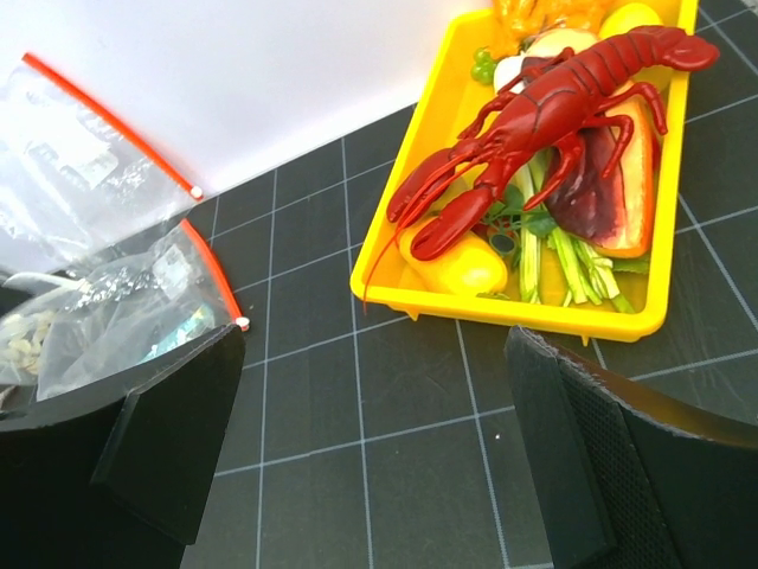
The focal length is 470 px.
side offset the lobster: right: 14.3 cm
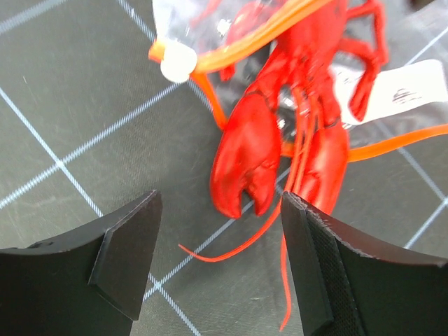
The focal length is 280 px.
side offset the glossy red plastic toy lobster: right: 5.0 cm
